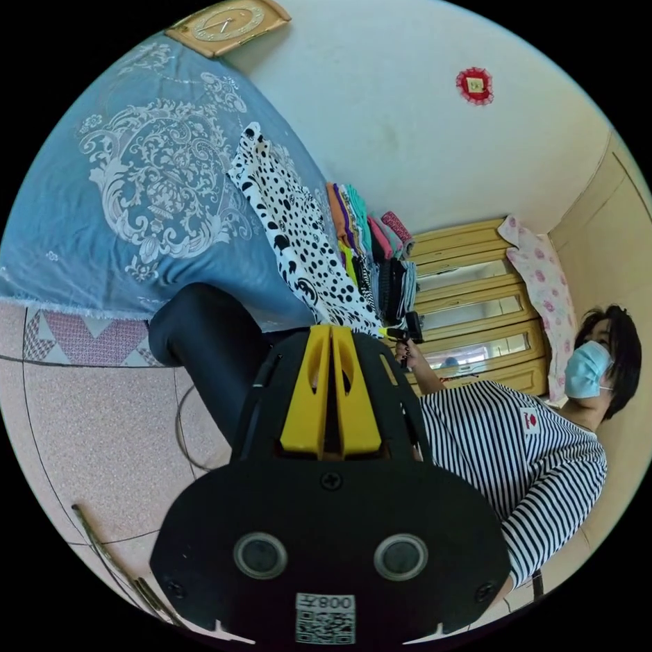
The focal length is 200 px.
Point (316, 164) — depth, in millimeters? 1366 millimeters.
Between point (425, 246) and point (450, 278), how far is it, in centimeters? 56.2 centimeters.
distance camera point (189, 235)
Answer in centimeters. 33.4 centimeters.
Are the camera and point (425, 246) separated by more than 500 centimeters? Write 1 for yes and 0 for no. 0
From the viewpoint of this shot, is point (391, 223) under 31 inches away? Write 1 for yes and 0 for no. 0
